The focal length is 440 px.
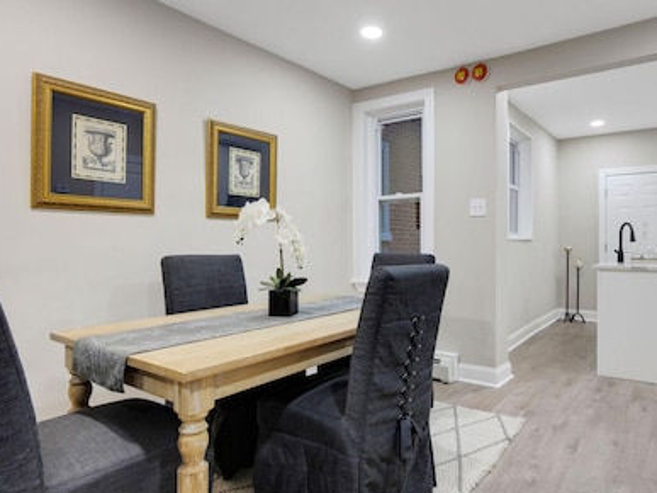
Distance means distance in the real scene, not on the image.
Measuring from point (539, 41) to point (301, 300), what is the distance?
239cm

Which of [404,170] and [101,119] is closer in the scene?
[101,119]

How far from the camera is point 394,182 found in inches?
160

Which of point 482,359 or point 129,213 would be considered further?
point 482,359

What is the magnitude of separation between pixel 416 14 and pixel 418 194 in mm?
1513

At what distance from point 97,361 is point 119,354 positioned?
0.12 metres

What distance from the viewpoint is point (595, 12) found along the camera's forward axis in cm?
246

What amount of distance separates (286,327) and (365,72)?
2.53m

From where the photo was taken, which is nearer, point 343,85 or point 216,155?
point 216,155

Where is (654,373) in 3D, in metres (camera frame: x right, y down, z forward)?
(2.50, 0.97, 3.07)

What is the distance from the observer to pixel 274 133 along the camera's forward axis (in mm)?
3401

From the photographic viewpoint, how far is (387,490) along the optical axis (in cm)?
162

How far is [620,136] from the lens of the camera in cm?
524

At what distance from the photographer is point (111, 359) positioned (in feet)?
5.04

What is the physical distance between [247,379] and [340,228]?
8.31ft

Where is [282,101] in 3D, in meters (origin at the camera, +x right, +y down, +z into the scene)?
(-0.32, -1.11, 3.47)

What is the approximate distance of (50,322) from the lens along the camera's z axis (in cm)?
238

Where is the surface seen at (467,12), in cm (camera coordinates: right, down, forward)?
(86, -143, 259)

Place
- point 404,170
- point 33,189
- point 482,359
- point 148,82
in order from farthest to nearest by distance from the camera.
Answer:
point 404,170 > point 482,359 > point 148,82 > point 33,189

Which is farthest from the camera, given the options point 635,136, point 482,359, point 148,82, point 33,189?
point 635,136

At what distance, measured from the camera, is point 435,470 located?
2077 millimetres

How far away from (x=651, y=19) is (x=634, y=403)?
98.1 inches

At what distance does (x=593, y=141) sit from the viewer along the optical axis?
5.47 m
